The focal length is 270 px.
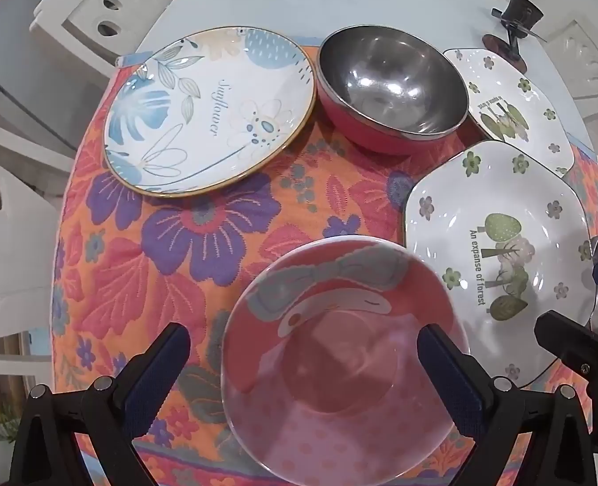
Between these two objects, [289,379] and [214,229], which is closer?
[289,379]

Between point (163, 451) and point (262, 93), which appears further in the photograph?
point (262, 93)

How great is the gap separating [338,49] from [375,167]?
0.110 metres

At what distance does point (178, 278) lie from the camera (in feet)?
0.605

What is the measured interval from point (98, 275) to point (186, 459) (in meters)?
0.169

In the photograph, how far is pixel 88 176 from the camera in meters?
0.201

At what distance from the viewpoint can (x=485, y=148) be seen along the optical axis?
18.6 cm

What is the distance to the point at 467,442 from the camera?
0.155 meters

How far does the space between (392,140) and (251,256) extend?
130 millimetres

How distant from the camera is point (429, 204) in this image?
7.42 inches

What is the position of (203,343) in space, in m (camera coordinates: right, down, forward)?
(-0.068, 0.071, 0.175)

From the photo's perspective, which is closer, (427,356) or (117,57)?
(427,356)

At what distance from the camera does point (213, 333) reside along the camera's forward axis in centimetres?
17.6

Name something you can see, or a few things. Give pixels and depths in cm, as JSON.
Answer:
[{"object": "pink bowl", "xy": [345, 359], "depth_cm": 17.3}, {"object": "floral cloth", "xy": [199, 235], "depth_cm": 19.1}]

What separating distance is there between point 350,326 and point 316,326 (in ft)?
0.076

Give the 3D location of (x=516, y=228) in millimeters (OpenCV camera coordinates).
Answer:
(201, -14, 193)

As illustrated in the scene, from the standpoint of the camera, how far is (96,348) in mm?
171

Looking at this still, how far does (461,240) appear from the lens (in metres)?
0.189
